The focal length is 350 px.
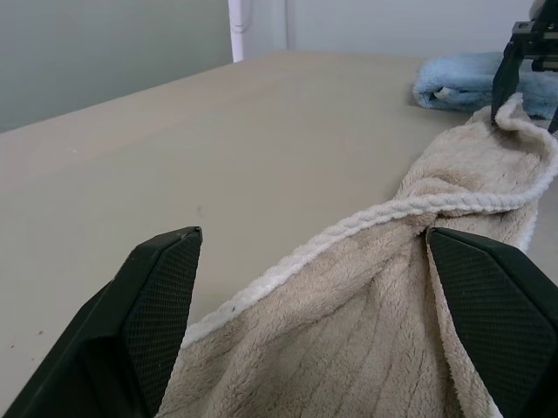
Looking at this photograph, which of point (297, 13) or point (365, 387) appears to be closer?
point (365, 387)

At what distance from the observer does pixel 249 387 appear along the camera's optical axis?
132 millimetres

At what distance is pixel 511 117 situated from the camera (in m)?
0.283

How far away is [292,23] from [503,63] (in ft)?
2.593

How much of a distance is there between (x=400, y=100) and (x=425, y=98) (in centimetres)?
3.7

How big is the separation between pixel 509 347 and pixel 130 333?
0.236ft

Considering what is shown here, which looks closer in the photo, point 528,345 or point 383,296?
point 528,345

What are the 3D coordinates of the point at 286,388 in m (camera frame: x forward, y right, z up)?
(0.137, 0.002, -0.070)

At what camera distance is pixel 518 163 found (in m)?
0.244

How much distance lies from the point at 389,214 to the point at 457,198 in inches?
1.68

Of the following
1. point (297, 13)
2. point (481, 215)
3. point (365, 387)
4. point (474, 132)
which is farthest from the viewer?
point (297, 13)

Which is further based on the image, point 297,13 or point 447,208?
point 297,13

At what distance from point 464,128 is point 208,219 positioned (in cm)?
23.2

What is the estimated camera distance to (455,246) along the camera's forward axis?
90mm

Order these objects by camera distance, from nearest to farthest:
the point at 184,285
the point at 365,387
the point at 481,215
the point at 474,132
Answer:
the point at 184,285 → the point at 365,387 → the point at 481,215 → the point at 474,132

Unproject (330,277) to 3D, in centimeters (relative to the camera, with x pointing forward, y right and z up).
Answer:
(15.8, 2.3, -2.9)

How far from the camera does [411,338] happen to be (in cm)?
15.0

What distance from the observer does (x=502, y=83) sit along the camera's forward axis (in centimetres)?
29.7

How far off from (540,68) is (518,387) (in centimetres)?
32.8

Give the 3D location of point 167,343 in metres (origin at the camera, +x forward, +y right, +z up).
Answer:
(0.076, -0.025, -0.029)

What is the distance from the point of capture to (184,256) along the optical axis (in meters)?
0.091

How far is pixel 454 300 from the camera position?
9.0cm

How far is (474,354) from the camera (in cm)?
8.0
